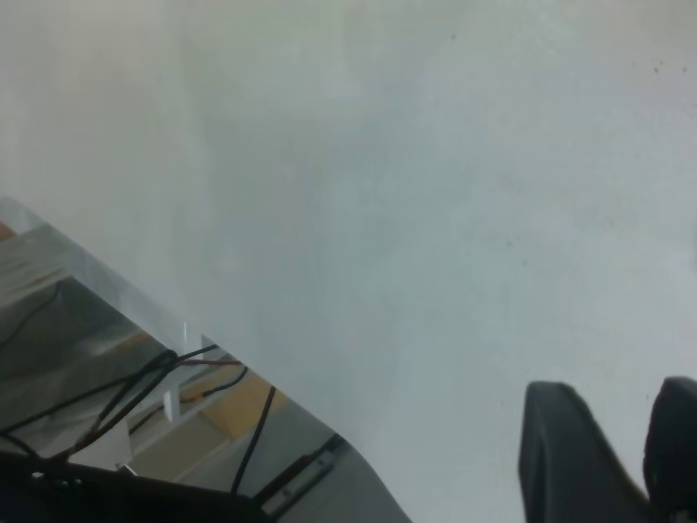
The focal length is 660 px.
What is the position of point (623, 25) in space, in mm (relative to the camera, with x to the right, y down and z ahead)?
(72, -62, 172)

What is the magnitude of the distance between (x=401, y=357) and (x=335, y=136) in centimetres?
9.5

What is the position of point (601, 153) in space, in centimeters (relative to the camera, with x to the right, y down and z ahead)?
(7.3, -3.2, 18.8)

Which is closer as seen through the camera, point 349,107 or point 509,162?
point 509,162

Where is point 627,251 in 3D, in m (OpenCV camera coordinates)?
(0.083, -0.005, 0.195)

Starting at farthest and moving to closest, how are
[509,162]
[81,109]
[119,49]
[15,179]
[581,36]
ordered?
1. [15,179]
2. [81,109]
3. [119,49]
4. [509,162]
5. [581,36]

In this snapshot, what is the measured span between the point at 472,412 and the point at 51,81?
11.62 inches

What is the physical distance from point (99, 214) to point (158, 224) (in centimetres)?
6.3

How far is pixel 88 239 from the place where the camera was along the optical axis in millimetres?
433

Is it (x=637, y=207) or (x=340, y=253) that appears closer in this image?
(x=637, y=207)

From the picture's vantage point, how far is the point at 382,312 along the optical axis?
0.27m

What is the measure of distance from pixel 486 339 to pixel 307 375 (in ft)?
0.37

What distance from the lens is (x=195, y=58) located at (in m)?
0.29

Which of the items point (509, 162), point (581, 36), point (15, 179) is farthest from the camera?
point (15, 179)

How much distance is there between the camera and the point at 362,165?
25.0 centimetres

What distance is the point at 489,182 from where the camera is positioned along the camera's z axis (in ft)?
0.71

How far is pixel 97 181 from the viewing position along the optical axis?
15.44 inches

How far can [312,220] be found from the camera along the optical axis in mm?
281

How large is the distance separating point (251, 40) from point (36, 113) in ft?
0.69

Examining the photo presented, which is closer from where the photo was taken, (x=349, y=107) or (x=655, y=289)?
(x=655, y=289)

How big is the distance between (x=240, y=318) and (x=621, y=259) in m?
0.21

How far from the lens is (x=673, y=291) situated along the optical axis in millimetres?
191

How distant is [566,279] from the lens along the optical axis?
211 millimetres
